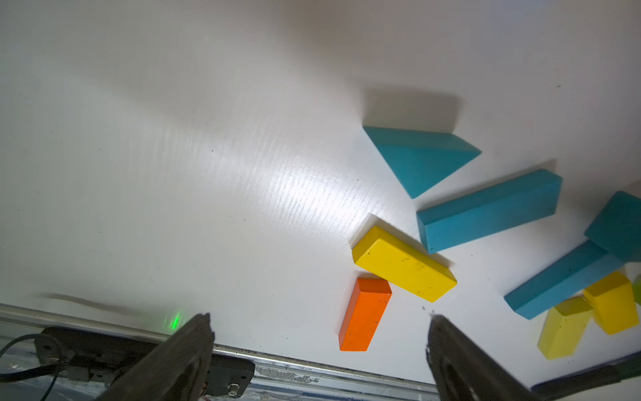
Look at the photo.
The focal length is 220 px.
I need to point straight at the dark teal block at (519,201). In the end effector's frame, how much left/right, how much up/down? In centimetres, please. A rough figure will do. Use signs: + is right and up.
13, 2
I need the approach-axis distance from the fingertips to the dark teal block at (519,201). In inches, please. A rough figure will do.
3
